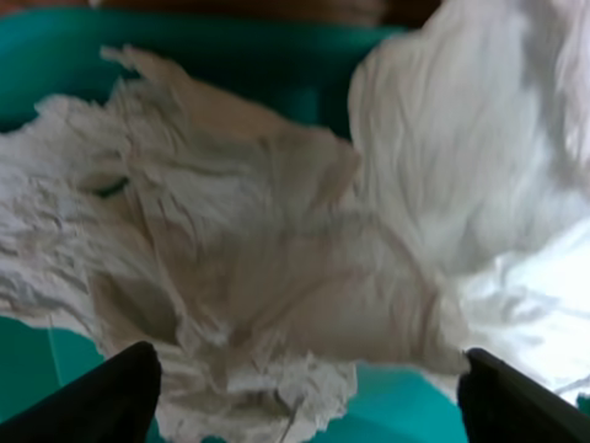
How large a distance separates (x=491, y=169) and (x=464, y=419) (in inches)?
2.33

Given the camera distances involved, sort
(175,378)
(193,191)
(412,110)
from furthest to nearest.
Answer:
(175,378)
(193,191)
(412,110)

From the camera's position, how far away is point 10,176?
0.094 metres

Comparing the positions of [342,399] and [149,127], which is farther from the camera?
[342,399]

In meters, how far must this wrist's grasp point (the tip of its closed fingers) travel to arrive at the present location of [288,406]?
0.039

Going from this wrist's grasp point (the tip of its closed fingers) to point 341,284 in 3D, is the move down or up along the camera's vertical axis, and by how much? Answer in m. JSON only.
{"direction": "up", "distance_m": 0.021}

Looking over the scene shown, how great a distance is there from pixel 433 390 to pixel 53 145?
133mm

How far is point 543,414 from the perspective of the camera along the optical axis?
2.44 inches

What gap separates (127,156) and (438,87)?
7.0cm

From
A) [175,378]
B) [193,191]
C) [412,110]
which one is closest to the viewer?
[412,110]

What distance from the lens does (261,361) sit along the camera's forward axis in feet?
0.291

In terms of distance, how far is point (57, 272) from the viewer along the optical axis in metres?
0.105

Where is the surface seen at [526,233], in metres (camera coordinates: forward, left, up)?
(0.082, -0.049, -0.002)

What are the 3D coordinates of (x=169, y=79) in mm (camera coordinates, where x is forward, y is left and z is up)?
(86, 27, 30)

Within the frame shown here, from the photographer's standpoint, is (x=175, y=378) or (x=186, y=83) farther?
(x=175, y=378)

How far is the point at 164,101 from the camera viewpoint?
9.0 centimetres

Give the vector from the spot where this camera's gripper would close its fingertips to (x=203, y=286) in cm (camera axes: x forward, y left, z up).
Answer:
(0.5, 2.5, 1.8)

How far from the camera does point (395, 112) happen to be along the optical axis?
74mm

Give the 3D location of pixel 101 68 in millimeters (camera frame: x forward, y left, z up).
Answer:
(89, 43, 34)

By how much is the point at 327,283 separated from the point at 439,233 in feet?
0.082

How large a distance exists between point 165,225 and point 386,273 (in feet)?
0.181

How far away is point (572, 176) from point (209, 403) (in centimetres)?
11.1

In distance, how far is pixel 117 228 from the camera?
3.95 inches

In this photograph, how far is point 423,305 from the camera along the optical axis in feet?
0.246

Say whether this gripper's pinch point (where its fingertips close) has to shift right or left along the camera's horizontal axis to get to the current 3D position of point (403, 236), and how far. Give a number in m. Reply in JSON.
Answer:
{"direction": "right", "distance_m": 0.019}

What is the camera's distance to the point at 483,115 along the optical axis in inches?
2.89
